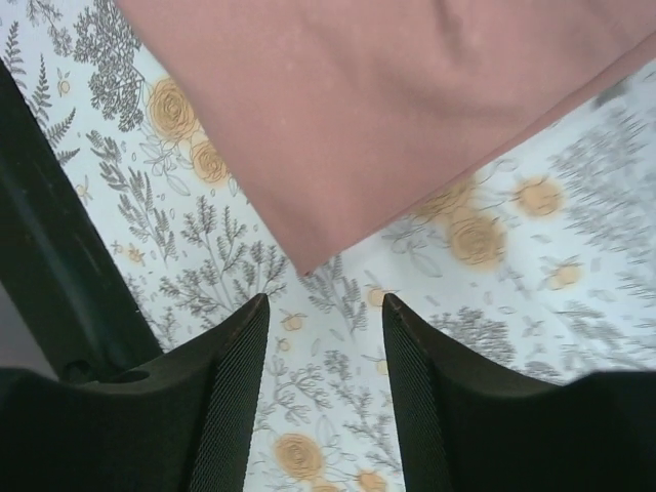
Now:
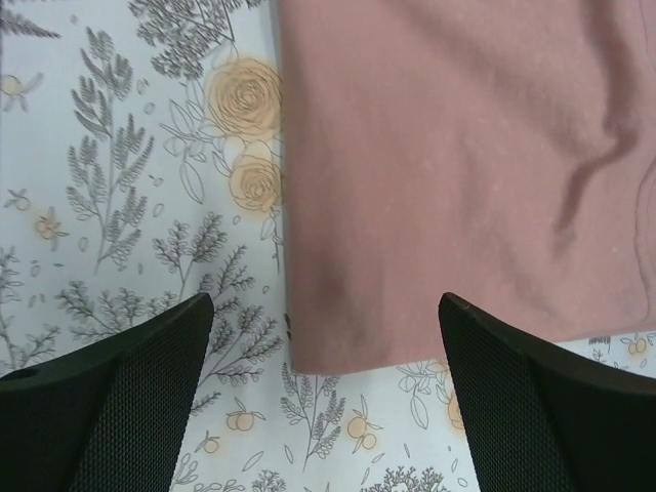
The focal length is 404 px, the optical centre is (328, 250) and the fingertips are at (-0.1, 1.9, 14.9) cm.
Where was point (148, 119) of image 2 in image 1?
[137, 163]
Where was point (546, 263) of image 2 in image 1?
[449, 70]
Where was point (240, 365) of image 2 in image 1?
[270, 286]
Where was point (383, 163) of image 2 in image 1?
[260, 89]
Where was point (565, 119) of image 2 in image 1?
out of view
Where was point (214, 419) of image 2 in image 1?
[275, 328]
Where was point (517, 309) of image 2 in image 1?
[452, 130]
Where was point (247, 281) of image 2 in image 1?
[242, 228]
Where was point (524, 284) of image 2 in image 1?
[439, 103]
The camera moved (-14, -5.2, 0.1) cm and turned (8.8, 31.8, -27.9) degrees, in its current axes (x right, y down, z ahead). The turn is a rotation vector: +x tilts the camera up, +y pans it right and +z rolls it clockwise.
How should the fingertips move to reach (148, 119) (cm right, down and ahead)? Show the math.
Same point in image 1: (137, 163)
Lens distortion: small
Corrected for the turn = (137, 163) rotated by (-8.8, -31.8, 27.9) degrees = (-150, 8)
Parallax in x = -150 − 148 = -298 px
Pixels from centre = -150 − 328 = -478 px
Depth = (focal length × move right − pixels from centre × move ahead) / parallax = (404 × (-14) − (-478) × 0.1) / (-298) = (-5656 − (-47.8)) / (-298) = -5608.2 / (-298) = 18.8 cm
Right of the camera ≈ -8.5 cm
Down from the camera ≈ -6.2 cm
From the fingertips = (right, down, depth) − fingertips = (-8.5, -6.2, 18.8) − (-0.1, 1.9, 14.9) = (-8.4, -8.1, 3.9) cm
Between the fingers? no
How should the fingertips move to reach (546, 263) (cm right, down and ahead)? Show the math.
Same point in image 1: (449, 70)
Lens distortion: small
Corrected for the turn = (449, 70) rotated by (-8.8, -31.8, 27.9) degrees = (277, 164)
Parallax in x = 277 − 546 = -269 px
Pixels from centre = 277 − 328 = -51 px
Depth = (focal length × move right − pixels from centre × move ahead) / parallax = (404 × (-14) − (-51) × 0.1) / (-269) = (-5656 − (-5.1)) / (-269) = -5650.9 / (-269) = 21.0 cm
Right of the camera ≈ 11.5 cm
Down from the camera ≈ 0.7 cm
From the fingertips = (right, down, depth) − fingertips = (11.5, 0.7, 21.0) − (-0.1, 1.9, 14.9) = (11.6, -1.2, 6.1) cm
Between the fingers? no
